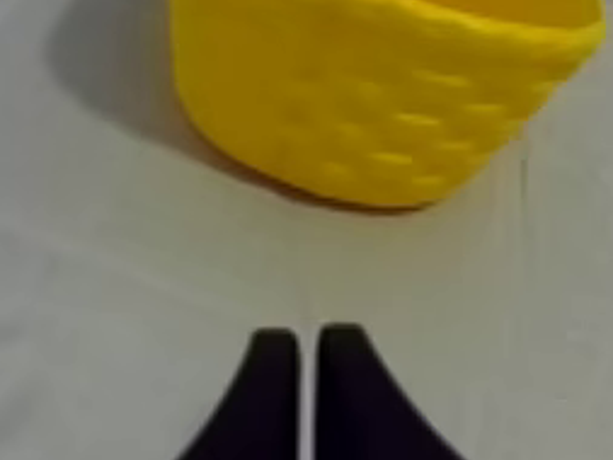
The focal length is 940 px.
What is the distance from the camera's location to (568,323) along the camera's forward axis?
1.396 feet

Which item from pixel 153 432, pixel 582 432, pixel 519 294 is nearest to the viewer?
pixel 153 432

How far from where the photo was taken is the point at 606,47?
64.0 centimetres

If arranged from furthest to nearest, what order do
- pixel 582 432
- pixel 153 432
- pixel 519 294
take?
pixel 519 294 → pixel 582 432 → pixel 153 432

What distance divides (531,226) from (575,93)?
0.498ft

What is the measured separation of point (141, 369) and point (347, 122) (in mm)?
132

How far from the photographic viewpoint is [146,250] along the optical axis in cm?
39.0

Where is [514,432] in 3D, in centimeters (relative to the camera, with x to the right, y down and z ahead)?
(8.5, 8.2, 36.9)

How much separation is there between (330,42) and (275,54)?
0.084 ft

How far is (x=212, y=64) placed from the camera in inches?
15.46

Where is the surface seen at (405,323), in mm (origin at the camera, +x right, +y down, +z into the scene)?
(42, 40, 398)

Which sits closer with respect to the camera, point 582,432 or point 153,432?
point 153,432

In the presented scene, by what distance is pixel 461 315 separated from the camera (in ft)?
1.346

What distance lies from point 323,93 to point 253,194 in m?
0.073

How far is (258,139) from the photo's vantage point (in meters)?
0.409

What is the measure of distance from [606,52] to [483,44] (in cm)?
31.9

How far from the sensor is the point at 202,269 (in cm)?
39.0

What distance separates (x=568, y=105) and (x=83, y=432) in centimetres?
37.8

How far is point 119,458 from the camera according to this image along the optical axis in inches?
12.39

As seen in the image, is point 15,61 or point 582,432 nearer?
point 582,432

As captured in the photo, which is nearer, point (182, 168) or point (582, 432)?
point (582, 432)

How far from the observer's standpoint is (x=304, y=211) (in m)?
0.433

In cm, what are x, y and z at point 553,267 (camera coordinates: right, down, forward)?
(12.1, 1.9, 45.1)
